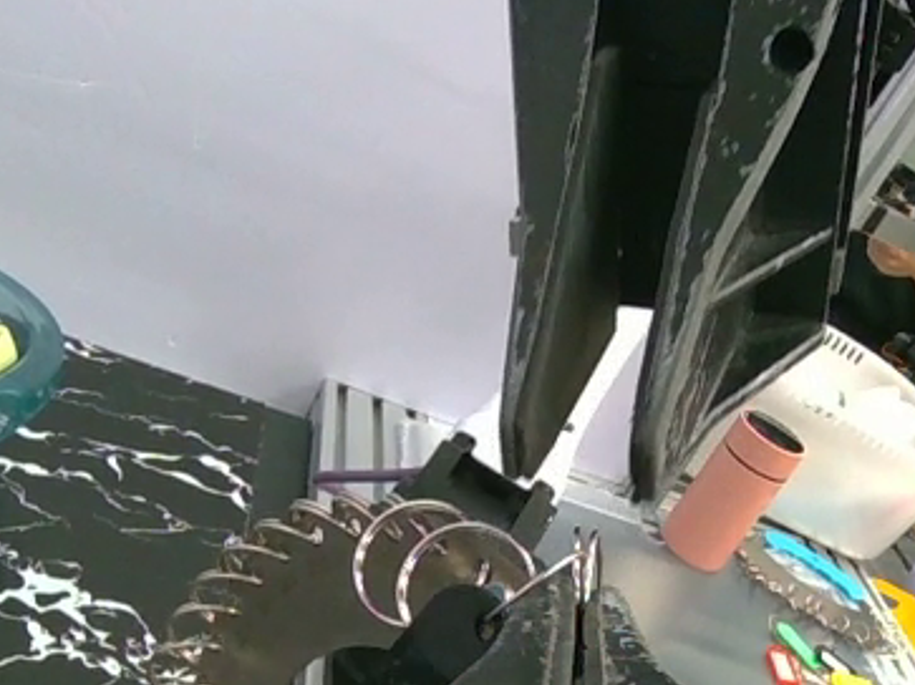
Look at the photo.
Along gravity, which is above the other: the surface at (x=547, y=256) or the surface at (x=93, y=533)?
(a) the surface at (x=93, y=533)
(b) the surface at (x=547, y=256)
b
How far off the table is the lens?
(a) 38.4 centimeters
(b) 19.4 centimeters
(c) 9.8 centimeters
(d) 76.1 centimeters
a
